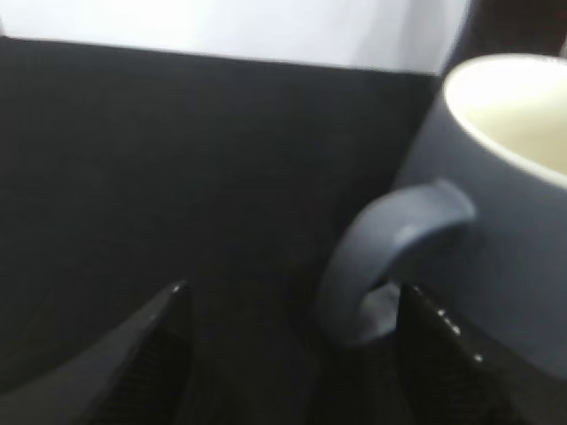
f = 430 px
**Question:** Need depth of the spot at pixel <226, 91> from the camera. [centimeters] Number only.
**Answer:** 28

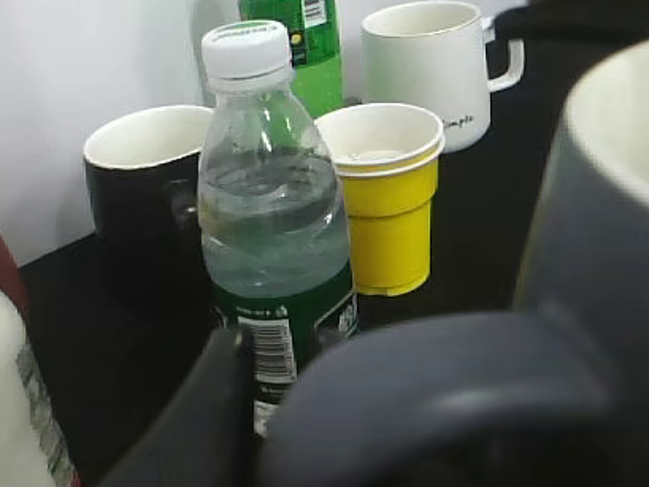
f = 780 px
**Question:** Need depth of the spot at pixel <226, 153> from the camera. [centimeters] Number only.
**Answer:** 28

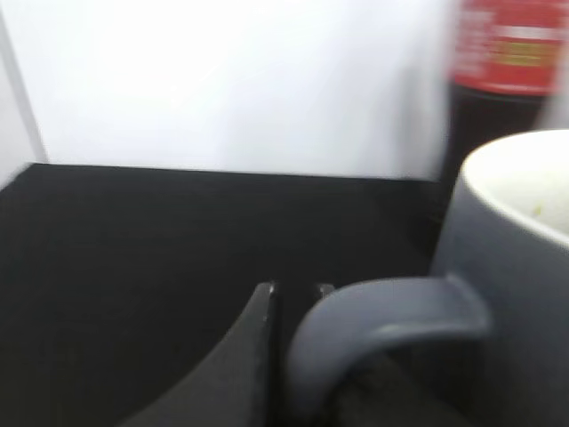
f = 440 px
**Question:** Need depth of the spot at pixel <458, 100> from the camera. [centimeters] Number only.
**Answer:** 23

